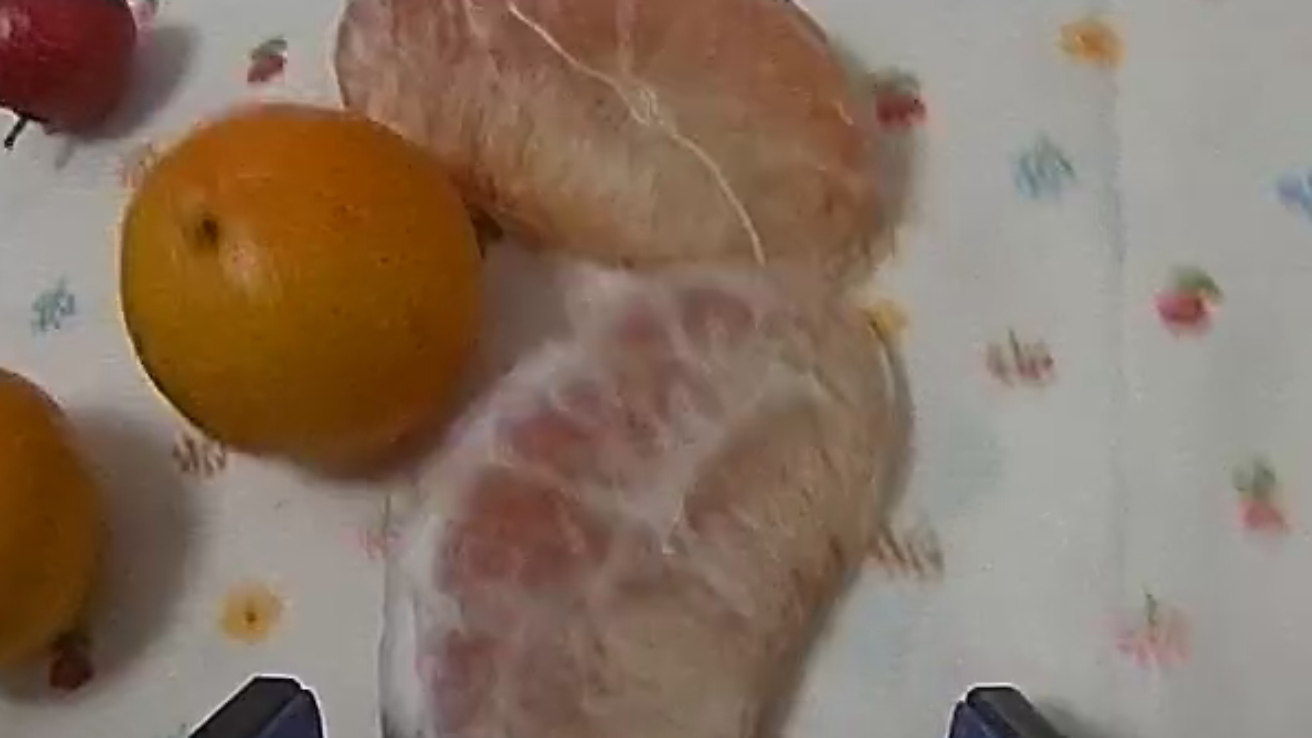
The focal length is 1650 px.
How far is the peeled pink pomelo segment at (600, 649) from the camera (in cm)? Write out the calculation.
Actual span ≈ 4.2 cm
Edges: (388, 593), (776, 696)
Span in the image = √((776 - 388)² + (696 - 593)²) = 401 px
Depth = focal length · actual span / span in the image = 1650 · 4.2 / 401 = 17.3 cm
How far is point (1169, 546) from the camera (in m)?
0.171
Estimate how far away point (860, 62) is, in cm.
20.7
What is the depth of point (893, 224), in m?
0.196
